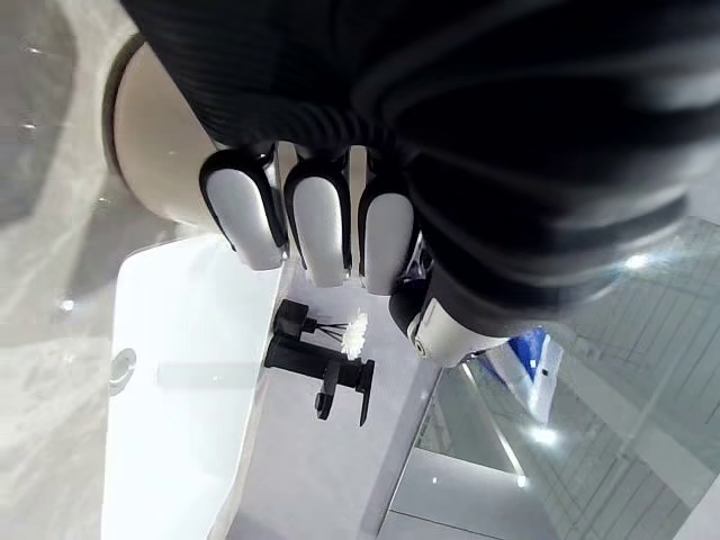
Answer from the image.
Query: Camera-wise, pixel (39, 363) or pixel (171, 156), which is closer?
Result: Pixel (39, 363)
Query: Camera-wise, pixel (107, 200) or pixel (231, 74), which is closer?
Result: Pixel (231, 74)
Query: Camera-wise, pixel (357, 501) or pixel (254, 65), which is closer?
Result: Pixel (254, 65)
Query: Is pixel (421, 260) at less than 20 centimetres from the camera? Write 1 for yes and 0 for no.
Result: 1
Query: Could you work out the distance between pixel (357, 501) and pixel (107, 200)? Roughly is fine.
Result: 75 centimetres
